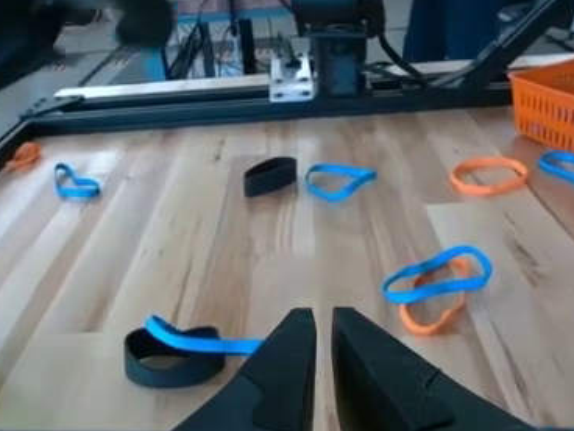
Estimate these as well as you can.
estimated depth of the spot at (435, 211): 394 millimetres
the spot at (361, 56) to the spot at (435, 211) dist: 235 millimetres
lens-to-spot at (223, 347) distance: 259 millimetres
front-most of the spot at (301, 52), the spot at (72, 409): the spot at (72, 409)
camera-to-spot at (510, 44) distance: 543 millimetres
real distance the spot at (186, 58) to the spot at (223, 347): 2169 millimetres
